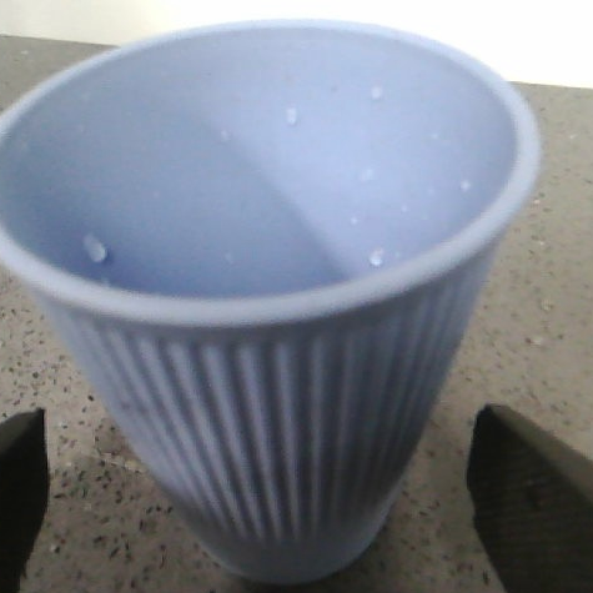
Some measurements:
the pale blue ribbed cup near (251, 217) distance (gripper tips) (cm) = 5.1
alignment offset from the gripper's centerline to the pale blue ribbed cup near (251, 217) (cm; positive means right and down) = (-0.3, -3.7)
